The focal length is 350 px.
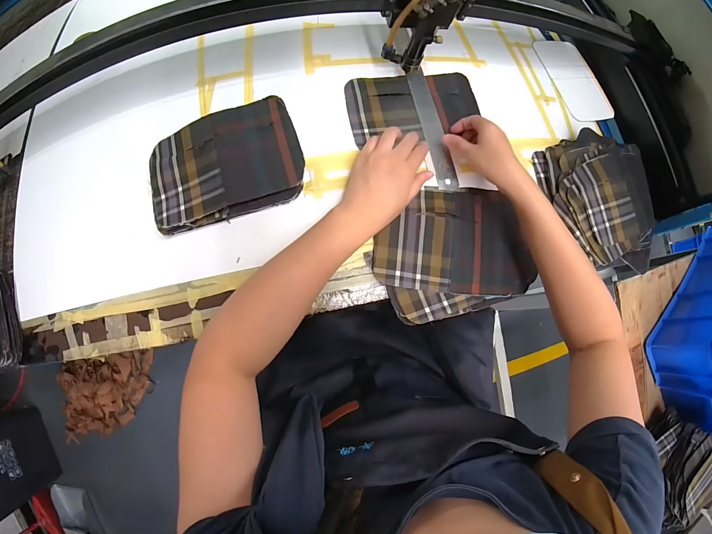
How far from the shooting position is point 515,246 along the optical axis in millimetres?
437

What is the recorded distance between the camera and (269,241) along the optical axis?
40.6cm

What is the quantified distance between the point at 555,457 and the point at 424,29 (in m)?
0.491

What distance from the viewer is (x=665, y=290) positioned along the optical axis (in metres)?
0.513

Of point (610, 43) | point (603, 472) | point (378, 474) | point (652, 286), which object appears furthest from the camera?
point (652, 286)

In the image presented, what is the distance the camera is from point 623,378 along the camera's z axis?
273 mm

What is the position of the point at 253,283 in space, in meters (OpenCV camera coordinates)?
(-0.108, 0.017, 0.350)

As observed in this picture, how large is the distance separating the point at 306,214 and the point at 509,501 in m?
0.372

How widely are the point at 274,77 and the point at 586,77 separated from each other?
59.1 cm

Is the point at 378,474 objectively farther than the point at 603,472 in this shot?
Yes

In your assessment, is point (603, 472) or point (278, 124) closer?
point (603, 472)

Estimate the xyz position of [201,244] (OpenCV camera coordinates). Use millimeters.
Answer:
(-192, -27, 396)

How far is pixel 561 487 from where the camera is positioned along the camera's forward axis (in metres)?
0.203

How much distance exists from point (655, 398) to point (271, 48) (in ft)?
3.147

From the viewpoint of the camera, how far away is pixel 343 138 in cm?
43.6

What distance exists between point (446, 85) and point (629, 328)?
0.543m

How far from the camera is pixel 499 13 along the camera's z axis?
1.159ft

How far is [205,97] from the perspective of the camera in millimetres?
425

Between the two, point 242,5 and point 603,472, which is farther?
point 242,5

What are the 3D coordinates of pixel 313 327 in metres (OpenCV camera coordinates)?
(-0.085, 0.119, 0.674)

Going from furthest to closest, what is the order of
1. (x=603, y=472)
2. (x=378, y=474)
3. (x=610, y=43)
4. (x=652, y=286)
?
(x=652, y=286), (x=610, y=43), (x=378, y=474), (x=603, y=472)

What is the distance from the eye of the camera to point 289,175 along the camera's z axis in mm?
404

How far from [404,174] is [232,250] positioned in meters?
0.225
